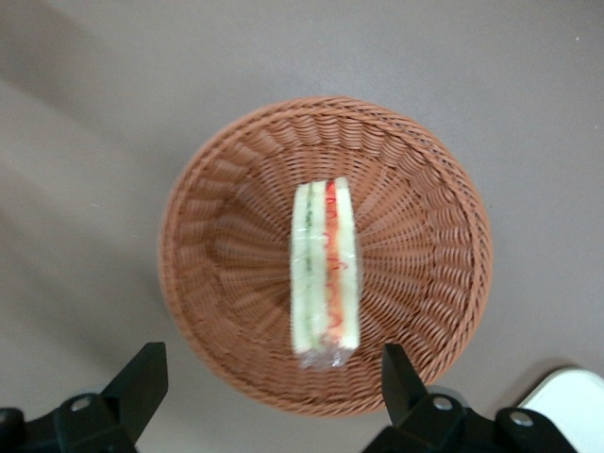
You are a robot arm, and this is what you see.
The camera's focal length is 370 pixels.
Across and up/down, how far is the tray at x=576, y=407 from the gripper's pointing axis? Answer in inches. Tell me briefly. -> You'd move 11.7 in right and 6.6 in down.
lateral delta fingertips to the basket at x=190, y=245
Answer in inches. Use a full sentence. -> The side offset from the fingertips to the basket at x=190, y=245 works out to 3.8 in left.
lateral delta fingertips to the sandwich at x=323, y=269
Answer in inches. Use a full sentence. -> The side offset from the fingertips to the sandwich at x=323, y=269 works out to 1.1 in right.
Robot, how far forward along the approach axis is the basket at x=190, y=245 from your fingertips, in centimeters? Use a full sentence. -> The axial distance from the jaws to the basket at x=190, y=245 is 19.3 cm.
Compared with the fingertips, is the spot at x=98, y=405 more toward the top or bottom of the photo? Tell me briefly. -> The spot at x=98, y=405 is nearer the bottom of the photo than the fingertips.
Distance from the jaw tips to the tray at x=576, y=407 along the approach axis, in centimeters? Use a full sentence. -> The approach-axis offset between the TCP and the tray at x=576, y=407 is 19.3 cm.
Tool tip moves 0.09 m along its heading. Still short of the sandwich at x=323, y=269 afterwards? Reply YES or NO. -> YES.
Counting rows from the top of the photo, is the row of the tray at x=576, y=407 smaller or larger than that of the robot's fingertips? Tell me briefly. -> The row number is larger for the tray at x=576, y=407.
